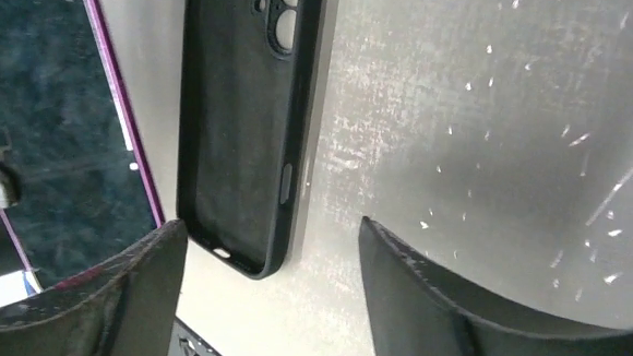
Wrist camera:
How far am I from the black phone case at <246, 90>, measured at the fingertips (cm)? Approx. 7.8cm
